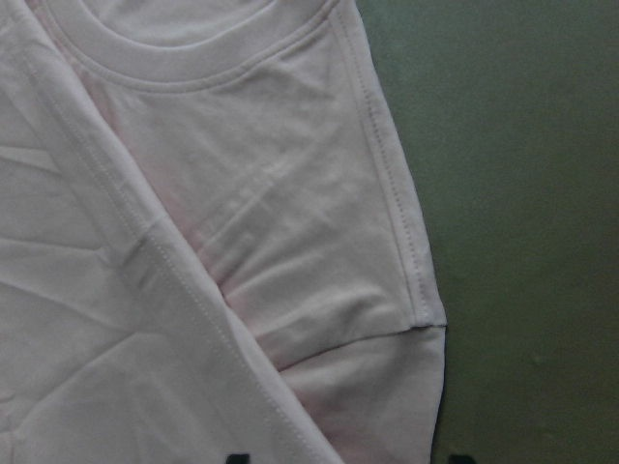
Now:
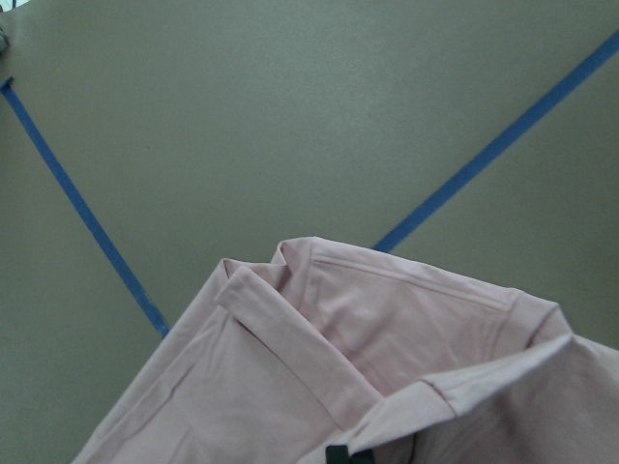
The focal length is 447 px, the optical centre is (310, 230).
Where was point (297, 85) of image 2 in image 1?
out of view
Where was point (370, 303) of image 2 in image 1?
out of view
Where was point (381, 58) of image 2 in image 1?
out of view
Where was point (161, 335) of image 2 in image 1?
out of view
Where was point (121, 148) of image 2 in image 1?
out of view
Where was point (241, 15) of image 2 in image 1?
out of view
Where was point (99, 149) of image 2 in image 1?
out of view
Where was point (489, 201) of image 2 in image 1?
out of view
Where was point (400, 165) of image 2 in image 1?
out of view
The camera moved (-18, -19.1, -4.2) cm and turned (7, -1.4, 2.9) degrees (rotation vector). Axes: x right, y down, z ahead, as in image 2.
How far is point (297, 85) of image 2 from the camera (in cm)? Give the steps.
In image 1: out of view, so can't triangulate
Depth by eye: about 33.5 cm
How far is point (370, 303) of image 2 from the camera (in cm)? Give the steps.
In image 1: out of view, so can't triangulate
Depth by eye: about 28.6 cm
